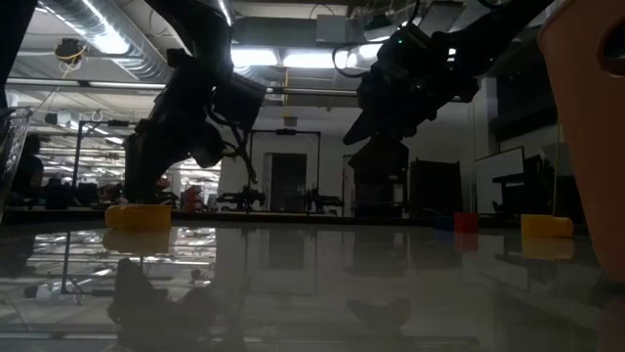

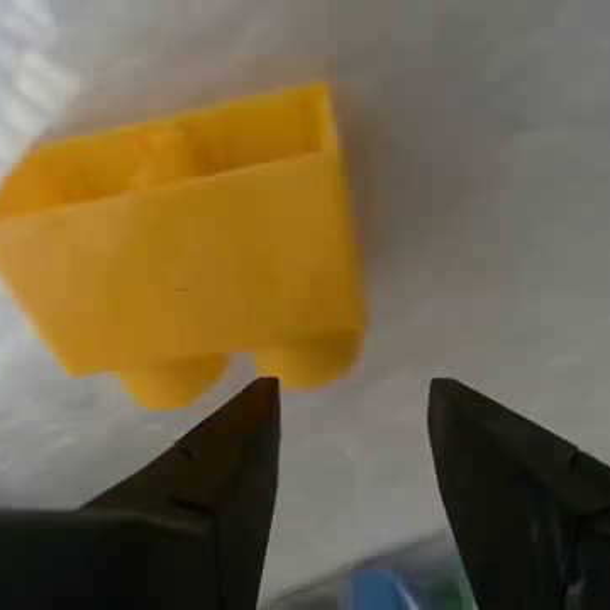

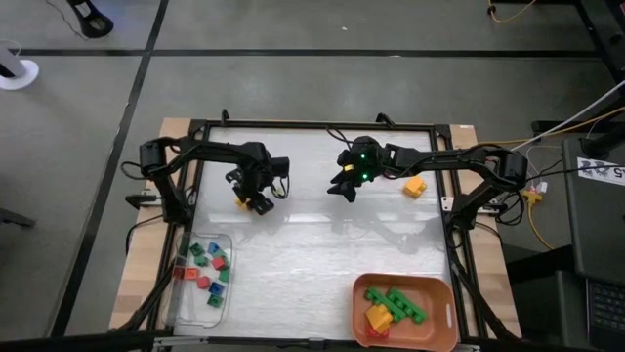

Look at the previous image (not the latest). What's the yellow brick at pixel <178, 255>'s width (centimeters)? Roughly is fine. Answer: 6 cm.
